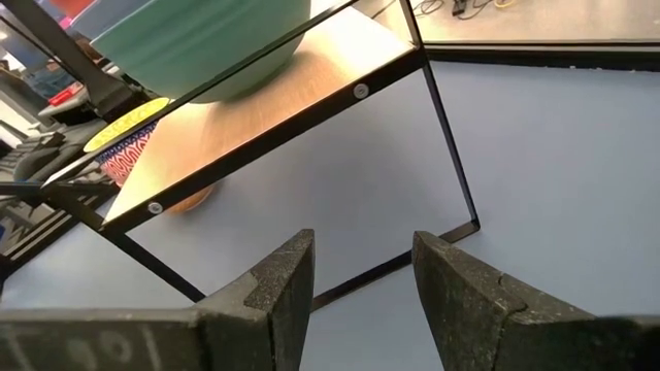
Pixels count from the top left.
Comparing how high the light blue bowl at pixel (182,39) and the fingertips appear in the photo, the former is higher.
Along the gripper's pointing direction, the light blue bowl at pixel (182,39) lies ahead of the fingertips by 10 cm.
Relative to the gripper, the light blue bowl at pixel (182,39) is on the left.
